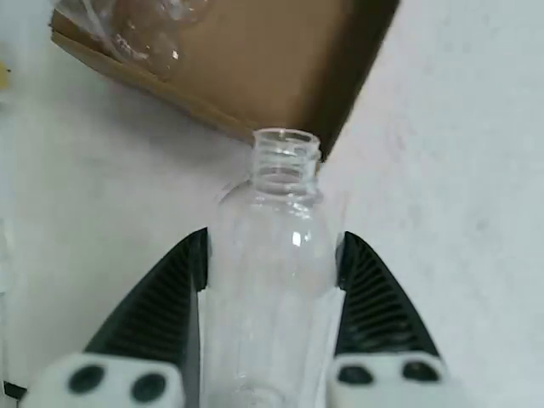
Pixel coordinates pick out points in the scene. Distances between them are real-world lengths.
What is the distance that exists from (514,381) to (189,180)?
0.780ft

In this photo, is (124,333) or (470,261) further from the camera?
(470,261)

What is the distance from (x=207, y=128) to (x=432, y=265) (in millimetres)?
169

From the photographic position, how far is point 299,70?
25.1 cm

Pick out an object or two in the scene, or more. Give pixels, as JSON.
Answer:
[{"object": "clear bottle", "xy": [274, 208]}]

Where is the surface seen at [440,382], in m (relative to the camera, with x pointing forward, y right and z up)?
(0.075, 0.031, -0.035)

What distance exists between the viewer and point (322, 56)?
25.1 centimetres

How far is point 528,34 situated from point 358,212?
15.8cm

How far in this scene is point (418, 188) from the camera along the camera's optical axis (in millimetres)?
244

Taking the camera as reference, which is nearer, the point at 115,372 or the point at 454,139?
the point at 115,372

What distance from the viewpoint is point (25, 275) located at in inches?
10.11

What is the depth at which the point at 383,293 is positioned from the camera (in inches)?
4.11

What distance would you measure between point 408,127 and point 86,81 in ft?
0.718

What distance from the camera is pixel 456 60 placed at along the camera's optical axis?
0.248 m

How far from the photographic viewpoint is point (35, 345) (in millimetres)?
252

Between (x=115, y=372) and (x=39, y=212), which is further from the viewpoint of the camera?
(x=39, y=212)

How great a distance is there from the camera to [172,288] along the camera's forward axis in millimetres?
106

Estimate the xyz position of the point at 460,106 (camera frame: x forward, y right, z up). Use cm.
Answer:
(24.6, 11.4, 6.2)
